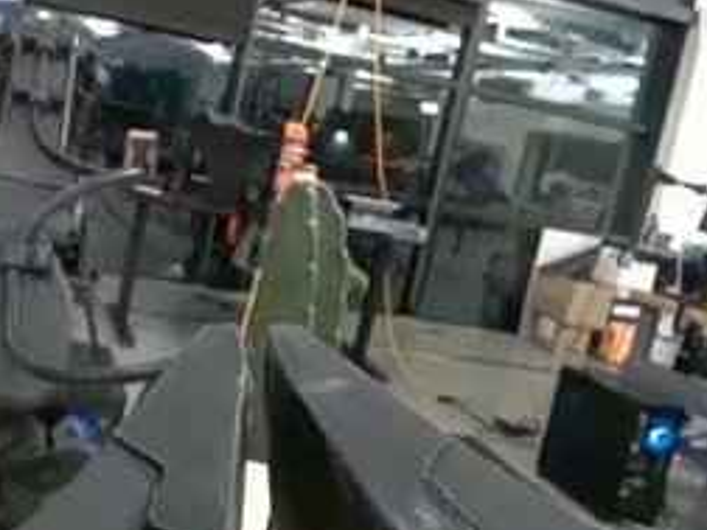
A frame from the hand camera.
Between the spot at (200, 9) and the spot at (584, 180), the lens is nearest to the spot at (200, 9).
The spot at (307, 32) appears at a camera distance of 5.0 m.
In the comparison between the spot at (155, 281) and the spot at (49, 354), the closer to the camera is the spot at (49, 354).
